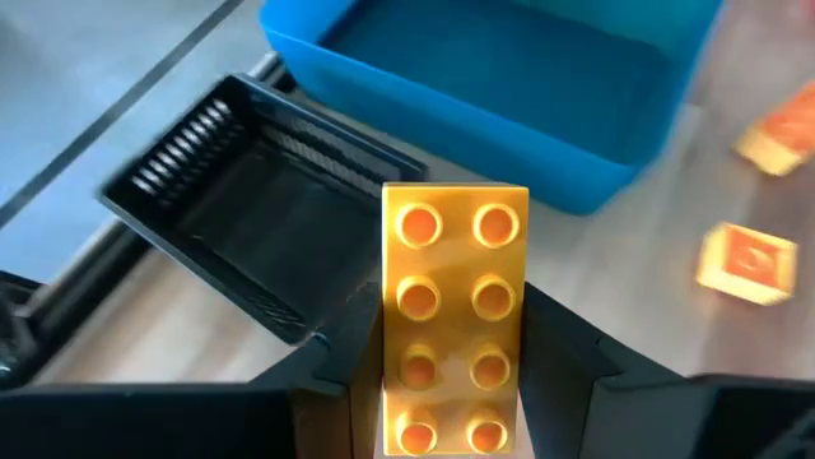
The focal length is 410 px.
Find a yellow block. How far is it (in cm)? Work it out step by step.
Position in the image: (453, 225)
Endpoints: (383, 319), (520, 319)
Apparent size = 520 - 383 = 137 px
Physical size ≈ 2.9 cm
Distance = focal length × physical size / apparent size = 410 × 2.9 / 137 = 8.7 cm
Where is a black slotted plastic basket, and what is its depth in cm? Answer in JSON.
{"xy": [250, 190], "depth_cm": 28.3}
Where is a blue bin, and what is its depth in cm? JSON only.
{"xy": [530, 88], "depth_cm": 30.8}
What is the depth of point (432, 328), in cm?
8.6
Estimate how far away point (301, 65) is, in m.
0.276
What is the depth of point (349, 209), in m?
0.272
